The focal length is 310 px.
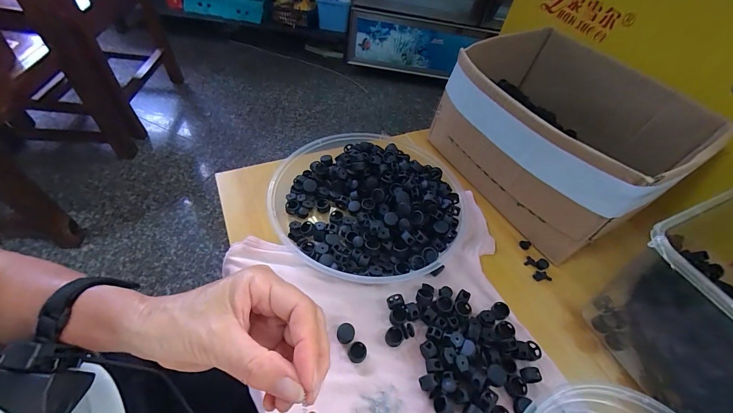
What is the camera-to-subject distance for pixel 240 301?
0.195 m

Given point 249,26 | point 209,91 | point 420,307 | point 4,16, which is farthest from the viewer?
point 249,26

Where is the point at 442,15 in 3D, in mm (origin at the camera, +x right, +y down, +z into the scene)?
(324, -817, 1321)

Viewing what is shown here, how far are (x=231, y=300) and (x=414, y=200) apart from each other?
23.3 centimetres

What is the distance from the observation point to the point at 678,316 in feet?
1.032

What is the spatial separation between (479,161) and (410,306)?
21.4 cm

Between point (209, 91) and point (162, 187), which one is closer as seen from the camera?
point (162, 187)

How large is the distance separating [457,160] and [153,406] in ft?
1.571

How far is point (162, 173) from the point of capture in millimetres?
1058

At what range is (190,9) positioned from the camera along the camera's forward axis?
4.855ft

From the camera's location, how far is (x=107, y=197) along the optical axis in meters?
0.976

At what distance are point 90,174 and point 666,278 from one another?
1.412 meters

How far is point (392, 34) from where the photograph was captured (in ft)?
4.601

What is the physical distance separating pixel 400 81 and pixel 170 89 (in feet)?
3.475

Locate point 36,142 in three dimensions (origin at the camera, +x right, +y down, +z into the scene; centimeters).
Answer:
(-106.9, -20.6, 99.9)

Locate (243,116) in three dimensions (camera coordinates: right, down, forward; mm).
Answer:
(-507, -370, 1271)

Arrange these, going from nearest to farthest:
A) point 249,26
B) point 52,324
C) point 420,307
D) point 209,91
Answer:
point 52,324 < point 420,307 < point 209,91 < point 249,26

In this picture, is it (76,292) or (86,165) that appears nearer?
(76,292)

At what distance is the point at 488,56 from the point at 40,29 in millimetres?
1032

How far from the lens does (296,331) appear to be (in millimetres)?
185

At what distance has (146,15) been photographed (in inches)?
51.02

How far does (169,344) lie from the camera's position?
184 millimetres

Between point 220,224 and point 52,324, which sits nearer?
point 52,324
